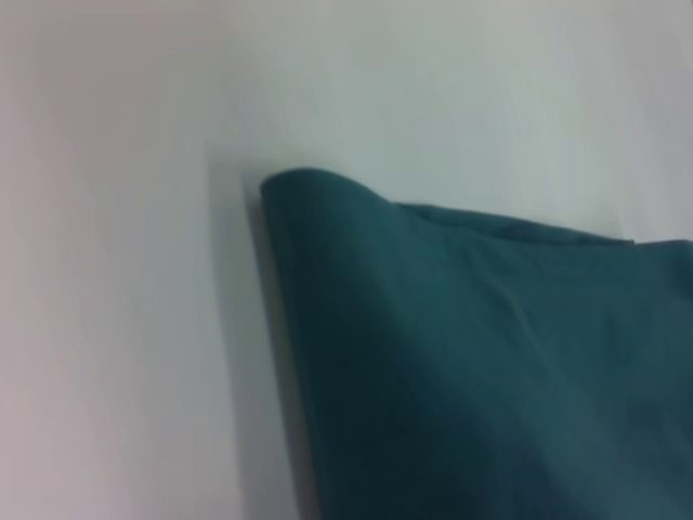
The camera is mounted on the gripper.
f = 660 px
The scene depth at the spot at pixel <233, 336> is 204 millimeters.
The distance between the lens and the spot at pixel <139, 118> is 200 millimeters.
Between the spot at pixel <277, 42> and the spot at pixel <173, 355>, the nearer to the camera turns out to be the spot at pixel <173, 355>.
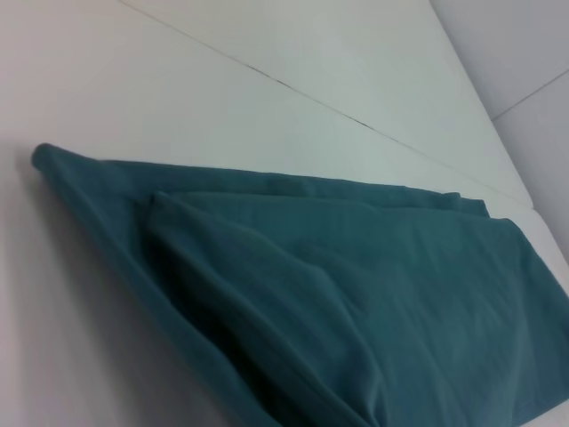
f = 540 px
The scene depth at the spot at pixel <77, 327> is 208 millimeters.
The distance between the lens and the spot at pixel <420, 133> is 625 millimeters.
Between the spot at pixel <332, 170> and the spot at pixel <177, 229>, the nearer to the camera turns out to be the spot at pixel <177, 229>.
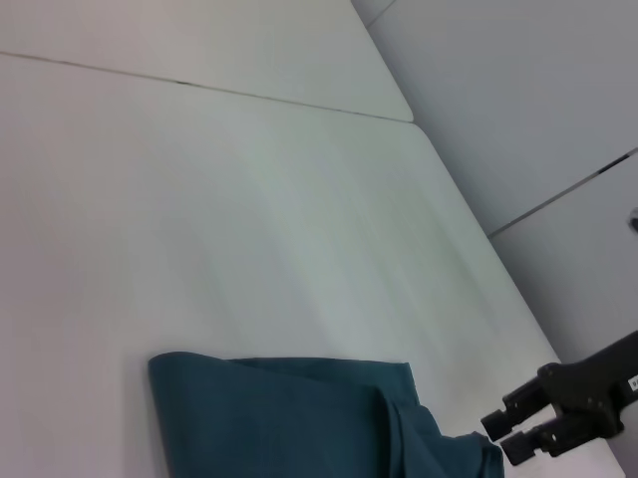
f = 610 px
The scene depth at the shirt at <290, 419> is 394 millimeters.
The distance between the lens and the spot at pixel <171, 331> is 385 millimeters.
Between the spot at pixel <483, 234> and the spot at pixel <78, 411>, the nearer to the camera turns out to be the spot at pixel <78, 411>.
